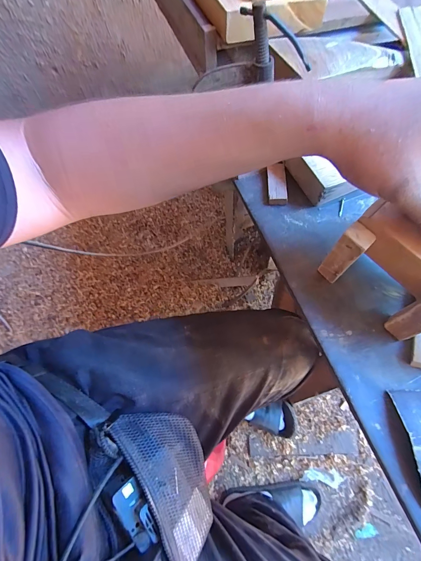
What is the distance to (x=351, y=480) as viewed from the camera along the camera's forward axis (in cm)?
79.9

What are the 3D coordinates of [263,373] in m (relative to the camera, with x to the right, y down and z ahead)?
(0.080, 0.140, 0.426)

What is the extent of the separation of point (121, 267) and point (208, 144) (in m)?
0.95

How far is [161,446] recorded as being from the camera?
0.35 m

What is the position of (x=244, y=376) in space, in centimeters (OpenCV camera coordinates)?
(5.0, 14.0, 41.6)

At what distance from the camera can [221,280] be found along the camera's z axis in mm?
1020

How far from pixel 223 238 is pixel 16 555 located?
3.007 feet

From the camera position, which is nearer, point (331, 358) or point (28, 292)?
point (331, 358)

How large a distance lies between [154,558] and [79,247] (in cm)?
98.7

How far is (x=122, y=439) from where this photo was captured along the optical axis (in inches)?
13.18

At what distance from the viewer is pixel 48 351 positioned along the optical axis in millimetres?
397

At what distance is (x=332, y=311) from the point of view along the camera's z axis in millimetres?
272

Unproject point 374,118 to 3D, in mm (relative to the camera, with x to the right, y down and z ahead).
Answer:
(95, -94, 163)

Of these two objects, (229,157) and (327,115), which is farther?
(229,157)

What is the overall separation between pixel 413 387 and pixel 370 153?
198 mm

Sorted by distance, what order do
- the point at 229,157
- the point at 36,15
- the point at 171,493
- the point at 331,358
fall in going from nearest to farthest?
1. the point at 229,157
2. the point at 331,358
3. the point at 171,493
4. the point at 36,15

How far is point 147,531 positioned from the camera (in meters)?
0.30

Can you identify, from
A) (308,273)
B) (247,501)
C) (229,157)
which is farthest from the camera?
(247,501)

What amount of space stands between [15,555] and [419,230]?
41.1cm

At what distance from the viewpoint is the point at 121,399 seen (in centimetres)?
36.4

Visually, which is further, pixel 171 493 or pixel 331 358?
pixel 171 493

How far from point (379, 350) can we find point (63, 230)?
3.627 ft

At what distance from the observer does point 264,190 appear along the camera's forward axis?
34.3cm
